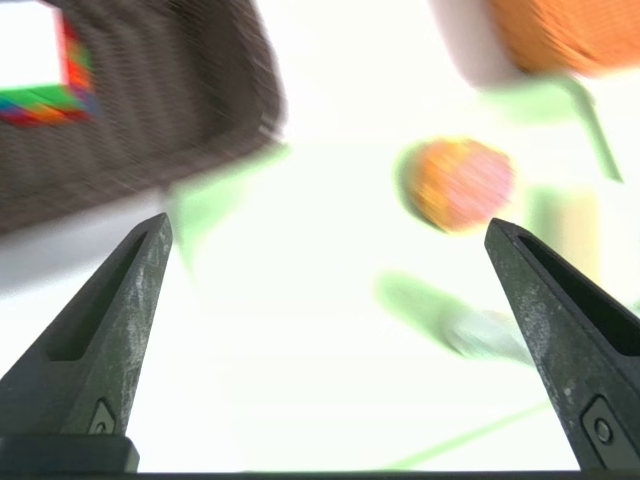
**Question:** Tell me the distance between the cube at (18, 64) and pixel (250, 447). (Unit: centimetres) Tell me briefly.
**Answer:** Straight-line distance, the cube at (18, 64) to pixel (250, 447): 31.1 cm.

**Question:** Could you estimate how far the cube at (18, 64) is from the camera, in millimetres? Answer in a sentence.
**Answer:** The cube at (18, 64) lies at roughly 268 mm from the camera.

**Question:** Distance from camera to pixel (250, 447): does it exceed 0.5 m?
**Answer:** No.

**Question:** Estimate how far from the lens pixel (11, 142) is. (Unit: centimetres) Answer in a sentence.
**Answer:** The camera sees pixel (11, 142) at a depth of 31.4 cm.

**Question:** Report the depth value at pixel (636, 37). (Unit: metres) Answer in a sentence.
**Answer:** The depth of pixel (636, 37) is 0.425 m.

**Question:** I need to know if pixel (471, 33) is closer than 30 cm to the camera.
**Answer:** No.

